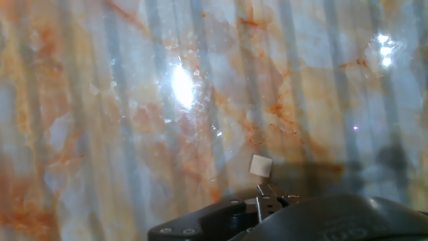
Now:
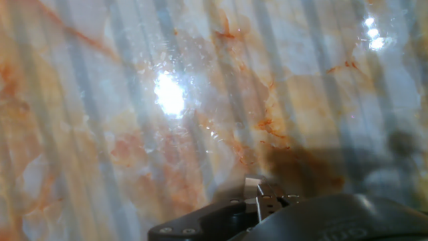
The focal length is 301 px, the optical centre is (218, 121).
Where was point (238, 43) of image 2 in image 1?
[260, 31]
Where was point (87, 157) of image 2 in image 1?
[111, 120]
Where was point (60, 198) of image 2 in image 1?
[81, 154]
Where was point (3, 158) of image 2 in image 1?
[33, 112]
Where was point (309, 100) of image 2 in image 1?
[320, 91]
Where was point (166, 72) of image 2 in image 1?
[190, 51]
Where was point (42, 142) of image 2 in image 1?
[71, 101]
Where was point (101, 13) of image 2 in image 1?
out of view
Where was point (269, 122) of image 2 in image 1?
[280, 107]
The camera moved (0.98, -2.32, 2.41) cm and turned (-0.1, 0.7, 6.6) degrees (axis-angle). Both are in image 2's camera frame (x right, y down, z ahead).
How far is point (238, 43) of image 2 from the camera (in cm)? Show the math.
Match in image 1: (260, 31)
Lens distortion: small
Corrected for the turn = (260, 31) rotated by (0.1, -0.7, -6.6) degrees = (246, 27)
Disparity in y = 27 - 43 = -16 px
Pixels from centre = 27 - 121 = -94 px
Depth = (focal length * move down - pixels from centre * move ahead) / disparity = (301 * (-2.32) - (-94) * 2.41) / (-16) = (-698.32 - (-226.54)) / (-16) = -471.78 / (-16) = 29.5 cm
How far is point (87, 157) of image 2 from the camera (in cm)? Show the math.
Match in image 1: (111, 120)
Lens distortion: small
Corrected for the turn = (111, 120) rotated by (0.1, -0.7, -6.6) degrees = (107, 132)
Disparity in y = 132 - 157 = -25 px
Pixels from centre = 132 - 121 = 11 px
Depth = (focal length * move down - pixels from centre * move ahead) / disparity = (301 * (-2.32) - 11 * 2.41) / (-25) = (-698.32 - 26.51) / (-25) = -724.83 / (-25) = 29.0 cm
